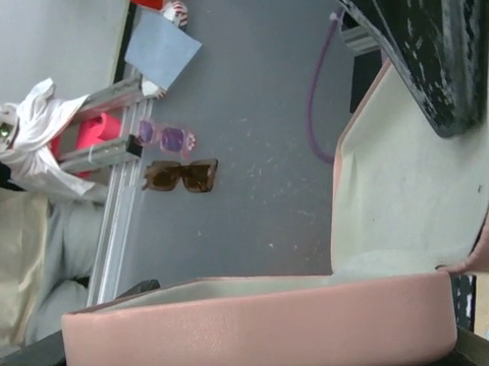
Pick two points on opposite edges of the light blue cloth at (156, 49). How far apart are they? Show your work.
Physical span ≈ 8.6 cm
Endpoints: (141, 71), (174, 25)
Span in the image = √((174 − 141)² + (71 − 25)²) = 57 px
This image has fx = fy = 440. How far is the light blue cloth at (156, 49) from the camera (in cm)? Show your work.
Depth = focal length × physical span ÷ span in the image = 440 × 8.6 ÷ 57 = 66.4 cm
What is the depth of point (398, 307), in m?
0.068
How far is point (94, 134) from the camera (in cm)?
83.6
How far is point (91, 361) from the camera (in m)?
0.068
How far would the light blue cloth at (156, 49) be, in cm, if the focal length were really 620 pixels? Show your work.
Depth = focal length × physical span ÷ span in the image = 620 × 8.6 ÷ 57 = 93.5 cm
